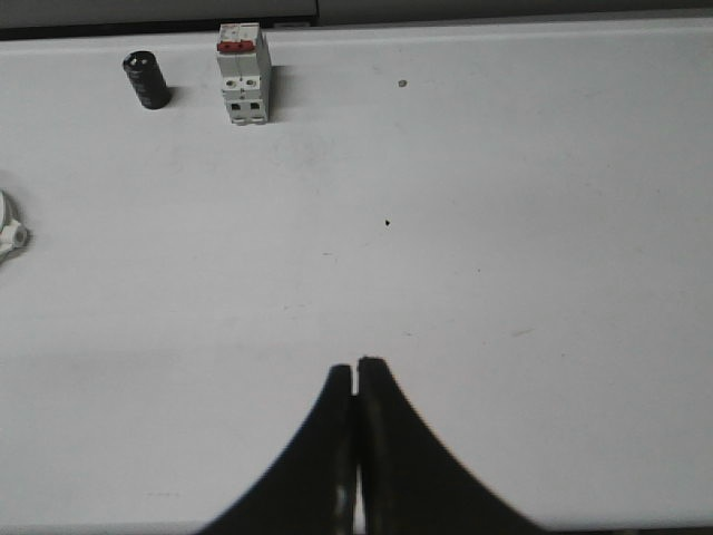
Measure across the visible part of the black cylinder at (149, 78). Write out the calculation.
Actual size: about 2.7 cm
Edge pixels: (134, 86), (161, 73)
Size in pixels = sqrt((161 - 134)^2 + (86 - 73)^2) = 30 px
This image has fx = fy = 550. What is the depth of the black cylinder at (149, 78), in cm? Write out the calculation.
Depth = focal length * actual size / size in pixels = 550 * 2.7 / 30 = 49.5 cm
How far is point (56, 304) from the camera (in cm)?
43.0
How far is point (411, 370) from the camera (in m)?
0.392
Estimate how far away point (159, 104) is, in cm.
53.6
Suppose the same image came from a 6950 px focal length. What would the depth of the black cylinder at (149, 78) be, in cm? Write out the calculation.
Depth = focal length * actual size / size in pixels = 6950 * 2.7 / 30 = 625.5 cm
